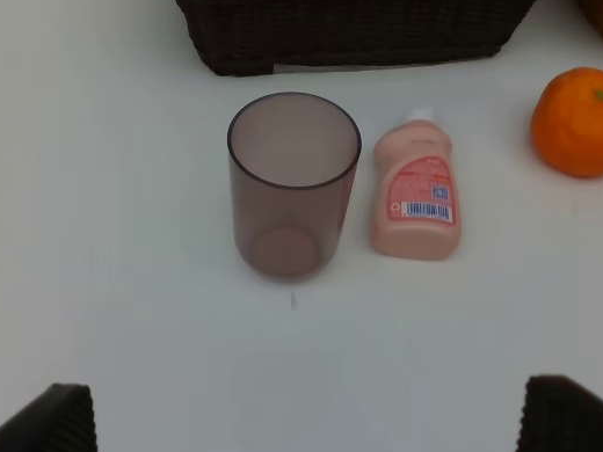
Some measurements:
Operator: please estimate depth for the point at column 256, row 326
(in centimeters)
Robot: approximately 40.2 centimeters
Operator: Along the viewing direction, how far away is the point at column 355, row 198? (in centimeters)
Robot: approximately 46.6 centimeters
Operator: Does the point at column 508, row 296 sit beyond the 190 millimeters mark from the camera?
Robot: yes
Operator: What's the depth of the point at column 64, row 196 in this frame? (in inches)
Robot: approximately 17.7 inches
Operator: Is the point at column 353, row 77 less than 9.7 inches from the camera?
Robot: no
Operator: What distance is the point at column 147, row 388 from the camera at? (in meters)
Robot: approximately 0.374 meters
